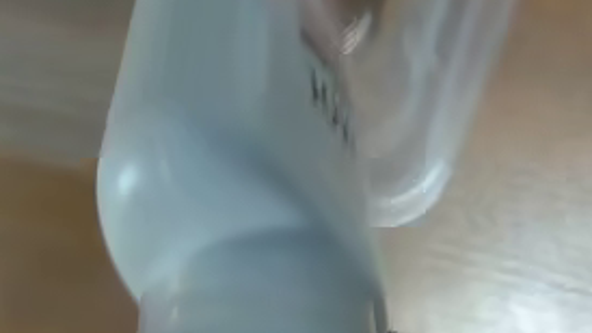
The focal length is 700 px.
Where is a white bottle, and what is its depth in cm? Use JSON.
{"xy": [230, 178], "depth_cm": 8.7}
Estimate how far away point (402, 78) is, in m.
0.279
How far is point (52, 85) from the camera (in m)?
0.302
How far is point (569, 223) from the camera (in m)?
0.291
